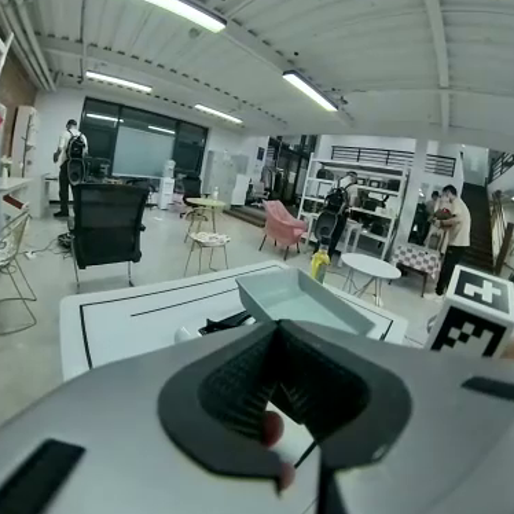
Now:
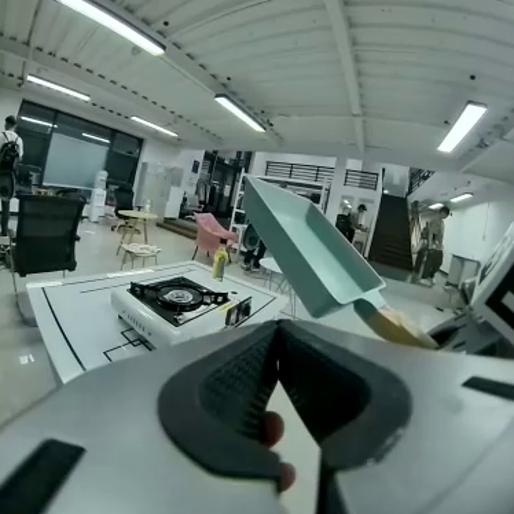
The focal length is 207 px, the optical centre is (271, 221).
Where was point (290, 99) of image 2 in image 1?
[366, 73]
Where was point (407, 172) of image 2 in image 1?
[486, 156]
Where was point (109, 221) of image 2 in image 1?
[177, 209]
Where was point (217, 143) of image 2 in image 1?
[283, 128]
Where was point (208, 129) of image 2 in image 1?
[273, 114]
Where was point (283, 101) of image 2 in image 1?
[358, 75]
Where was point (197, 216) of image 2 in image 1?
[265, 204]
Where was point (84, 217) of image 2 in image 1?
[153, 205]
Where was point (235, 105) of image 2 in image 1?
[305, 82]
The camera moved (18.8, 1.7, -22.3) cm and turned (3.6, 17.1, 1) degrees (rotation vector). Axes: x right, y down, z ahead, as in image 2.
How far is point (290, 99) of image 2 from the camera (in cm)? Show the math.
Same point in image 1: (366, 73)
Lens distortion: too large to triangulate
Depth: about 287.4 cm
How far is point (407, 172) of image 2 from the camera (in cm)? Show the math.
Same point in image 1: (486, 156)
Lens distortion: too large to triangulate
Depth: about 486.2 cm
